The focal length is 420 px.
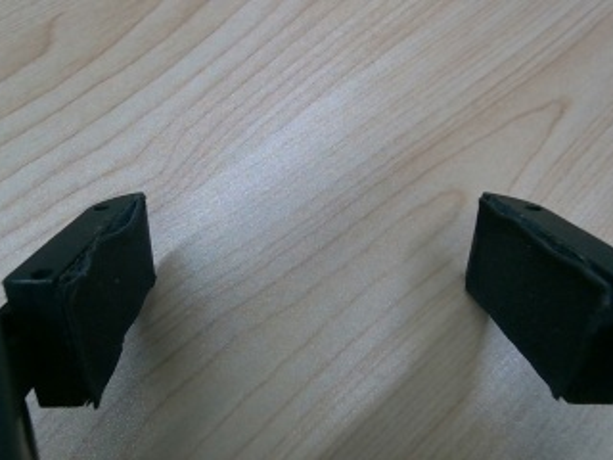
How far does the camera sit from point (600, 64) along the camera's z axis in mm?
138

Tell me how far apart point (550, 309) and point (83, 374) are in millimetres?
75

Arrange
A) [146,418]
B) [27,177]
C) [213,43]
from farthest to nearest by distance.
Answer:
[213,43], [27,177], [146,418]

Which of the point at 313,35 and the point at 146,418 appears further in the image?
the point at 313,35

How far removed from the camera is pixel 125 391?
8.9cm

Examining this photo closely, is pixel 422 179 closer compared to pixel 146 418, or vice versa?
pixel 146 418

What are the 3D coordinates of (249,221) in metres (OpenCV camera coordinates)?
(-0.015, -0.002, 0.108)

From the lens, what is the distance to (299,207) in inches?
4.34

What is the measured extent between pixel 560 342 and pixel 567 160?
0.241 ft

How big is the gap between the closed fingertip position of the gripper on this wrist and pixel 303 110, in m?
0.040

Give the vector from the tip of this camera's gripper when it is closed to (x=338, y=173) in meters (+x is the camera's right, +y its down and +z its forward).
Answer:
(0.005, -0.018, 0.003)

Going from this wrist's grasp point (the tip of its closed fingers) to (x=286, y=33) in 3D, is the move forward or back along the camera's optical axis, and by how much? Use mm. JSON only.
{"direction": "forward", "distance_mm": 24}

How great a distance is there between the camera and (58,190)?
0.108m

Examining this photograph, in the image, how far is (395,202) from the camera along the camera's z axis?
0.369ft

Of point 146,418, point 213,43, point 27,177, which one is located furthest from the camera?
point 213,43

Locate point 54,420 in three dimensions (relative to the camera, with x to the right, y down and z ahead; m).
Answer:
(-0.054, 0.041, 0.085)

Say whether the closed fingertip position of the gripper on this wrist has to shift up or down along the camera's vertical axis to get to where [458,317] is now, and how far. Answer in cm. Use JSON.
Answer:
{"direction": "down", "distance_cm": 1.9}

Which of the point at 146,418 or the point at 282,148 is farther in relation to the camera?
the point at 282,148

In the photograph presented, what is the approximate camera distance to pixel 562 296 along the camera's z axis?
0.067 meters

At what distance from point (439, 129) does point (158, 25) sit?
9.7 centimetres

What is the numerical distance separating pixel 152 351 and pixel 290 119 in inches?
2.88

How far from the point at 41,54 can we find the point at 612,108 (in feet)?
0.583

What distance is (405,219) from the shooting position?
4.35 inches

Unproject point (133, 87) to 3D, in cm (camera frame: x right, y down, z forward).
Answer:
(-5.3, -4.4, 12.4)

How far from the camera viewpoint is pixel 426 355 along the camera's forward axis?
0.097 m

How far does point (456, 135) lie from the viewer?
4.83 inches

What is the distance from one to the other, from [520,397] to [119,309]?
87 mm
